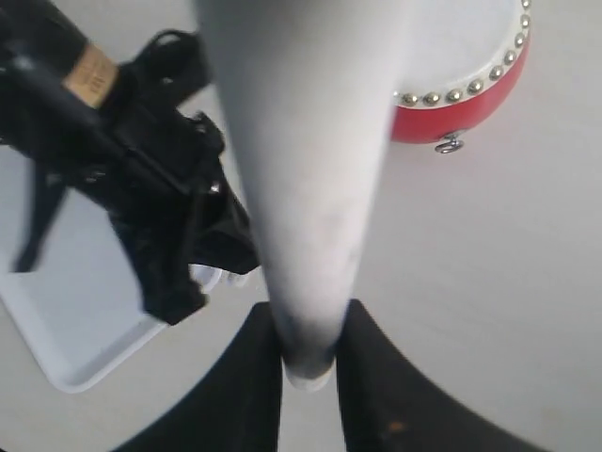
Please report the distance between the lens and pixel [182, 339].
It's 40 centimetres away.

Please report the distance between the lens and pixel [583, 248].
It's 35 centimetres away.

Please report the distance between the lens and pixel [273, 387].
It's 10 centimetres away.

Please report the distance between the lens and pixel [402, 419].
It's 7 centimetres away.

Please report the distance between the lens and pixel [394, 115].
It's 31 centimetres away.

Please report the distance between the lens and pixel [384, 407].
It's 7 centimetres away.

